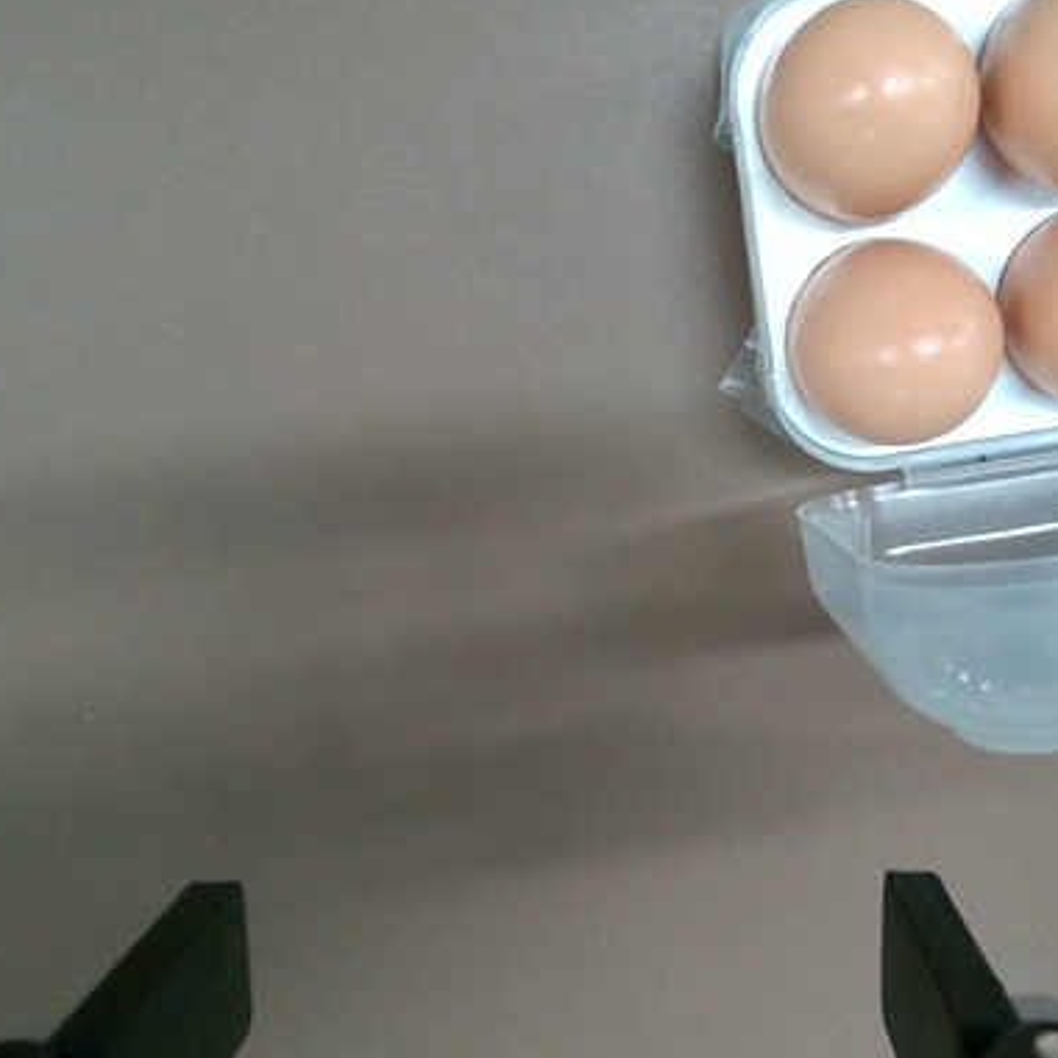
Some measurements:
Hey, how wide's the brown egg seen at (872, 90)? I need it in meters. 0.041 m
